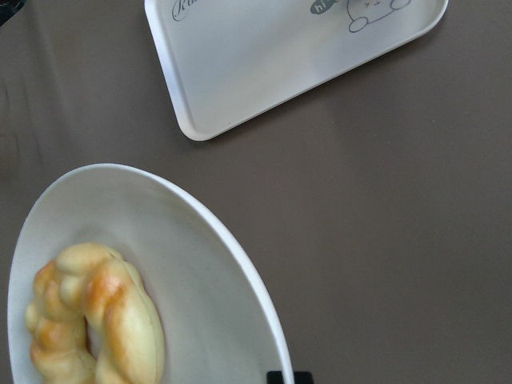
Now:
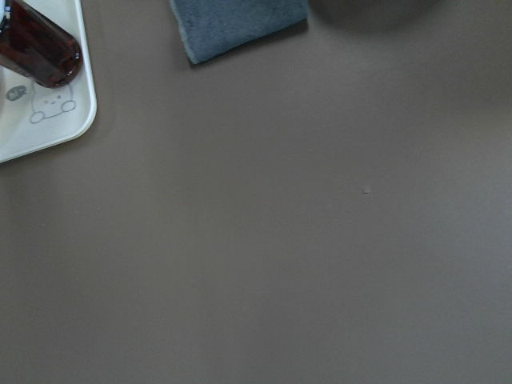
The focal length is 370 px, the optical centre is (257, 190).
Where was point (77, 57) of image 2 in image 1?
out of view
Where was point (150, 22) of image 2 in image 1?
out of view
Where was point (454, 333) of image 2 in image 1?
out of view
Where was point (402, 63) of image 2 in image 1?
out of view
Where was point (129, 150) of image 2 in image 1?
[501, 35]
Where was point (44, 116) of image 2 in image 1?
[368, 21]
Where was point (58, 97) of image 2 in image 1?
out of view
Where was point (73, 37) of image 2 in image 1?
out of view
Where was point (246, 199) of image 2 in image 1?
out of view
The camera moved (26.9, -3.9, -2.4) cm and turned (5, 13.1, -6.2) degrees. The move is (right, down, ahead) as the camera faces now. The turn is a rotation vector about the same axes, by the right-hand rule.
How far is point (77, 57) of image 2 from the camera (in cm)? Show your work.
Match in image 1: out of view, so can't triangulate
Depth by eye ~ 39.1 cm
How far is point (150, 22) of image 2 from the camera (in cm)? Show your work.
Match in image 1: out of view, so can't triangulate
Depth by eye ~ 38.7 cm
